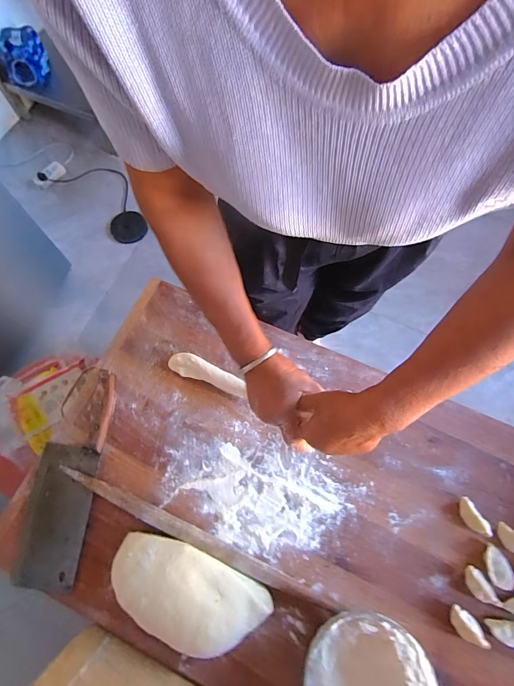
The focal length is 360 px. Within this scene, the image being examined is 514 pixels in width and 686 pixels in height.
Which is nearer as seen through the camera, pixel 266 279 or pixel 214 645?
pixel 214 645

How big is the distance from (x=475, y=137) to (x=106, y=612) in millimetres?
643

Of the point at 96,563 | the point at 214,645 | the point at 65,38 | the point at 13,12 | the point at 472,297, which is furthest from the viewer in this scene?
the point at 13,12

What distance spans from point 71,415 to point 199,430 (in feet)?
0.686

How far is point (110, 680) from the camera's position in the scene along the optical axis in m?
0.427

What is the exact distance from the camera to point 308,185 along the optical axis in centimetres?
26.1

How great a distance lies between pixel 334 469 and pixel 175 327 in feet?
1.120

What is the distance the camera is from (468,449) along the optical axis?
0.547m

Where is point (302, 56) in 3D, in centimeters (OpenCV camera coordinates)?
(2.4, -15.0, 18.9)

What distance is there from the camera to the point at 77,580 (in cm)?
49.5

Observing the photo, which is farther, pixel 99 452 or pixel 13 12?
pixel 13 12

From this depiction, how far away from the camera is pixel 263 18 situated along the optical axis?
180 mm

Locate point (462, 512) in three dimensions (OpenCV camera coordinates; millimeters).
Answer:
(290, 239, 512)

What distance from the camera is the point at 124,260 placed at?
1.325 metres

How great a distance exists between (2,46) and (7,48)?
17mm

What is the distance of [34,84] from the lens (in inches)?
55.46

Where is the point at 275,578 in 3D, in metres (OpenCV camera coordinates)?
(0.025, 0.315, 0.485)

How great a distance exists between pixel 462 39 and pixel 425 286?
1320mm

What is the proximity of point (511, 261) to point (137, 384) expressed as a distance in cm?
51.4

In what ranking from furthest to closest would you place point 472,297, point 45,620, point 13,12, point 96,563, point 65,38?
point 13,12, point 45,620, point 96,563, point 472,297, point 65,38

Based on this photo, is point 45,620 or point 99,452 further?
point 45,620

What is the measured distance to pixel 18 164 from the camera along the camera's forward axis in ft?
4.673

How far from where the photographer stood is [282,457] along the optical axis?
0.547 metres
